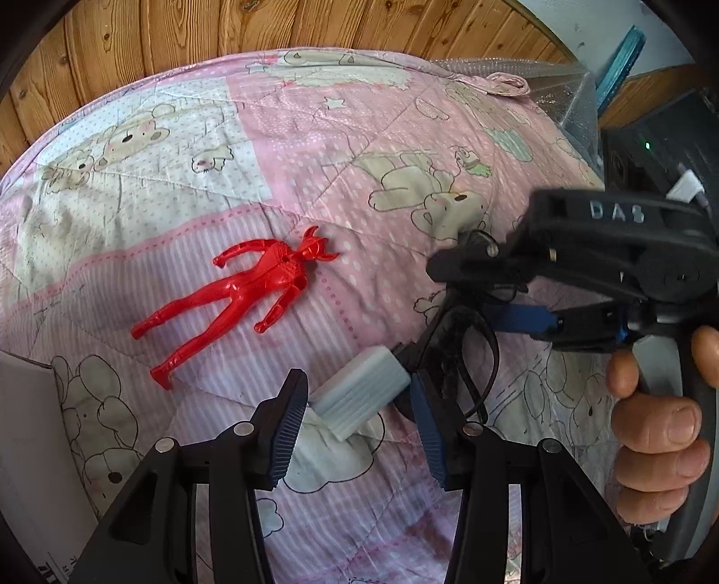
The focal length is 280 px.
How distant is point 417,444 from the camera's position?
137mm

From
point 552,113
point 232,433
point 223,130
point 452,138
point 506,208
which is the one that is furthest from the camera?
point 552,113

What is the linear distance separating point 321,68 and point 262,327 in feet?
1.09

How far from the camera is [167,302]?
0.12 m

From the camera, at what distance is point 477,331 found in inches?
6.66

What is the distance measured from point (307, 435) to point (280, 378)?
0.03 m

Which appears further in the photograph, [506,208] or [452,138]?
[452,138]

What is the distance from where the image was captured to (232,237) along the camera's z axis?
0.487 feet

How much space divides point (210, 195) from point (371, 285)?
0.12 metres

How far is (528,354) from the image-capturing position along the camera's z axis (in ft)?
0.59

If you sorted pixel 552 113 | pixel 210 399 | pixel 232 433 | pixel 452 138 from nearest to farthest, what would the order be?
pixel 232 433 → pixel 210 399 → pixel 452 138 → pixel 552 113

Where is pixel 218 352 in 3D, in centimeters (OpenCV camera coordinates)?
(-7.2, 2.4, 12.6)

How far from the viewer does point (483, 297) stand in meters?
0.16

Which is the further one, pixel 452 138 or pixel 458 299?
pixel 452 138

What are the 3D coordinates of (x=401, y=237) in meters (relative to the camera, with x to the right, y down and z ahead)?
(0.028, -0.045, 0.181)

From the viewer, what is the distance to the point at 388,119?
9.32 inches

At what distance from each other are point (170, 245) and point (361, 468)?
167 millimetres

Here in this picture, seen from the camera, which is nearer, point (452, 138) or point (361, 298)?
point (361, 298)

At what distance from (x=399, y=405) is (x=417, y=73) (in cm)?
46.7

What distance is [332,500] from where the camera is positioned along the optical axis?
0.378 ft

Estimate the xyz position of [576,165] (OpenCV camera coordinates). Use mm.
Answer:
(443, -284, 378)

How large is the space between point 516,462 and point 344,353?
100mm

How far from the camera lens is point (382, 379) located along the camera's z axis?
0.378 ft
